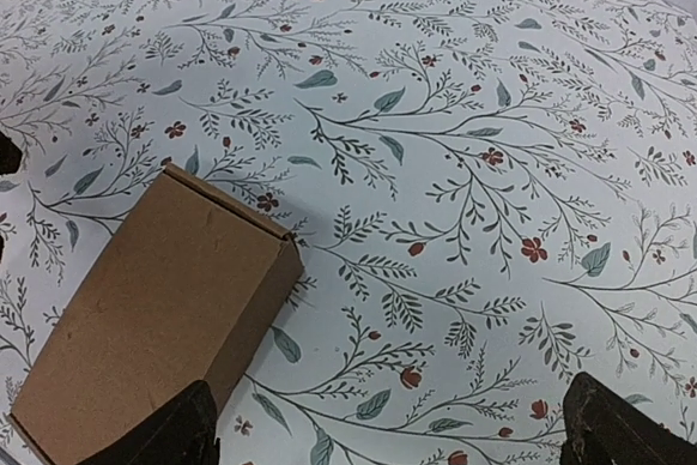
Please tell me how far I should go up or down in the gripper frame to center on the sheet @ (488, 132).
4mm up.

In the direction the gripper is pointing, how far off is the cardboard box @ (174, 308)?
Roughly 74mm.

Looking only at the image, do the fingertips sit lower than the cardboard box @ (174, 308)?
Yes.

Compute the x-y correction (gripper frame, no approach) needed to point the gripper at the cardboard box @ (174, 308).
103mm to the left, 36mm down.

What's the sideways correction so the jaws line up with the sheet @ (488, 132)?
79mm to the right.

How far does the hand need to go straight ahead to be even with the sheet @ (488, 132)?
Roughly 233mm.

